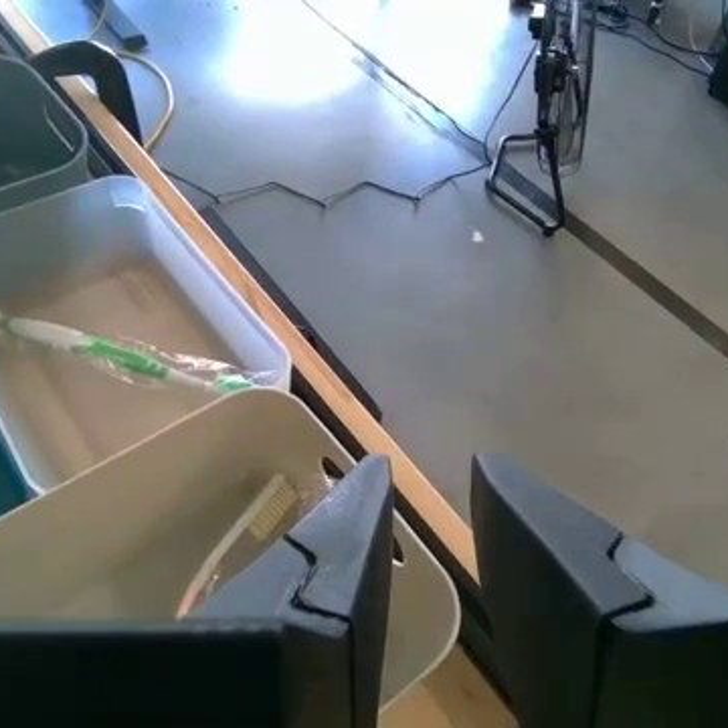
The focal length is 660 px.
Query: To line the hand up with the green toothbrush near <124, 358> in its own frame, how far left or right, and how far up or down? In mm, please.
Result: Left: 152 millimetres and down: 69 millimetres
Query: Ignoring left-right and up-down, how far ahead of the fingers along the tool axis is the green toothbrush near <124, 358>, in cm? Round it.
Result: 24 centimetres
